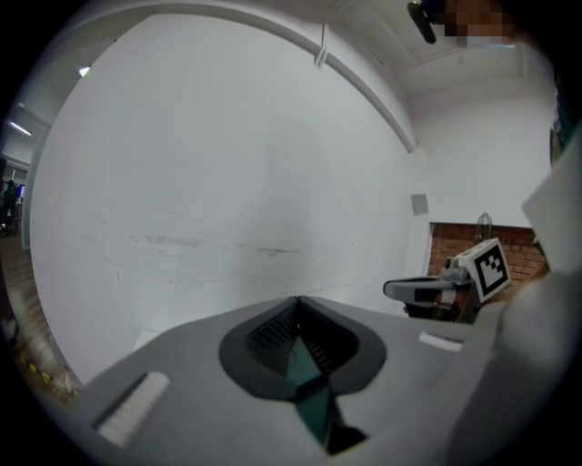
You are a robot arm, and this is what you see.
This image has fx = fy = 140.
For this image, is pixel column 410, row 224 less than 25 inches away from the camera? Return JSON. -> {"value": false}
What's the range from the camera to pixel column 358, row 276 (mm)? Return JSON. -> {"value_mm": 648}
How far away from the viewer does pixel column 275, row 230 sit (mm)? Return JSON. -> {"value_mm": 410}
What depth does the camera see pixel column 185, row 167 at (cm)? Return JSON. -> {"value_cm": 27.4}
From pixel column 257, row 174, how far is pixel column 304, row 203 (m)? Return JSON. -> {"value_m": 0.176}
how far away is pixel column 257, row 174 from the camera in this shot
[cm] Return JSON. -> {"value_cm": 36.8}
